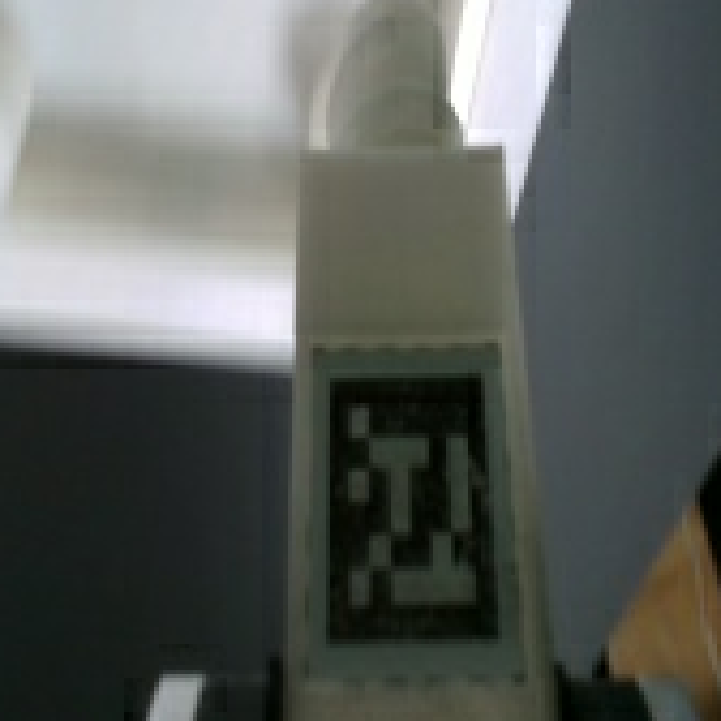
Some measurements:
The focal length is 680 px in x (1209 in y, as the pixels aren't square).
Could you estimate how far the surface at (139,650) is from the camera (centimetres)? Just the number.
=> 37.0
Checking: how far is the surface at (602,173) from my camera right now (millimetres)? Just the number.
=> 241
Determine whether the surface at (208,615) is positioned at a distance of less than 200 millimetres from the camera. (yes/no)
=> No
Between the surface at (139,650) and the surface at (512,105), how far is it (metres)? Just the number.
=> 0.275
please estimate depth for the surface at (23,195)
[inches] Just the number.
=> 8.0
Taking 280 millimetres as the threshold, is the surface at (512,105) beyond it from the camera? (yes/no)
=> No
